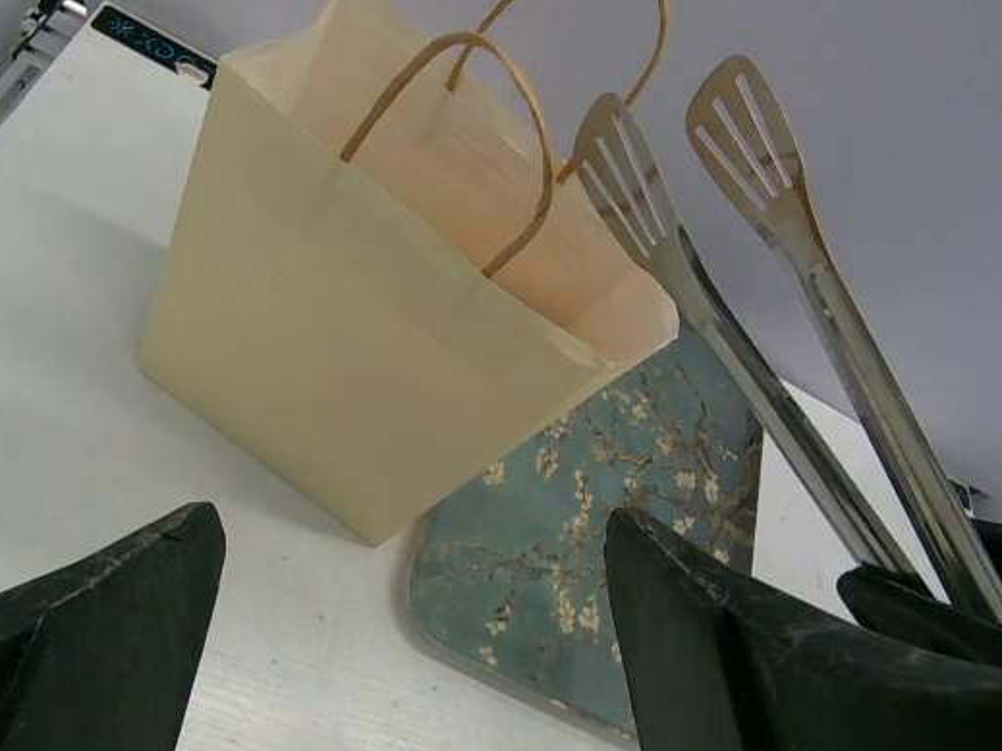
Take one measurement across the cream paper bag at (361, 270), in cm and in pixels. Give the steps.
Physical span ≈ 22.2 cm
Endpoints: (220, 68), (494, 461)
Span in the image = √((494 − 220)² + (461 − 68)²) = 479 px
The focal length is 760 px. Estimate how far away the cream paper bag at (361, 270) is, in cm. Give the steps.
Depth = focal length × physical span / span in the image = 760 × 22.2 / 479 = 35.2 cm
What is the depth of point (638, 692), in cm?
12.6
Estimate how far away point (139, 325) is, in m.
0.538
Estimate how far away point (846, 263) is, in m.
0.718
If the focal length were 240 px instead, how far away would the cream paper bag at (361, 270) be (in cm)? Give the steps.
Depth = focal length × physical span / span in the image = 240 × 22.2 / 479 = 11.1 cm
